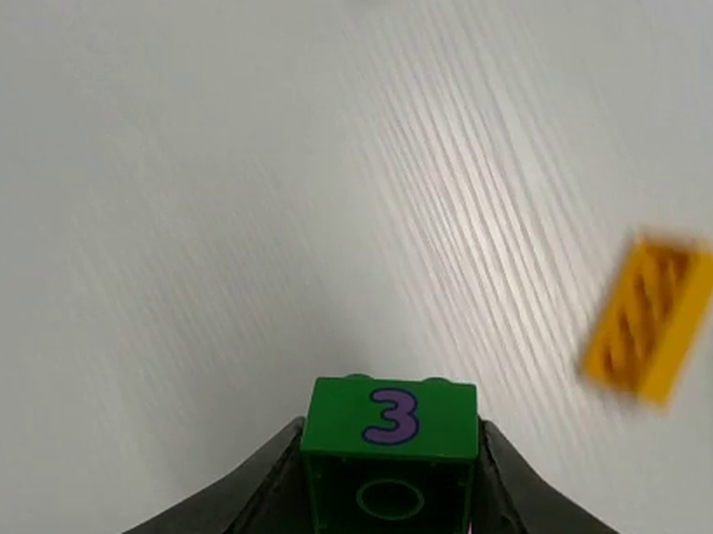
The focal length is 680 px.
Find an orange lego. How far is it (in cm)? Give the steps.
Position in the image: (663, 293)
Edge pixels: (620, 389), (685, 242)
Apparent size = sqrt((685 - 620)**2 + (389 - 242)**2) = 161 px
Actual size ~ 6.6 cm
Distance from the camera = focal length * actual size / apparent size = 680 * 6.6 / 161 = 27.9 cm
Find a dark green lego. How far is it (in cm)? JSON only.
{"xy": [390, 446], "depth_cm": 12.1}
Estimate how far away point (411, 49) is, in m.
0.287
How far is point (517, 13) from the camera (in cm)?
28.7
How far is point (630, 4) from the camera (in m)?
0.288
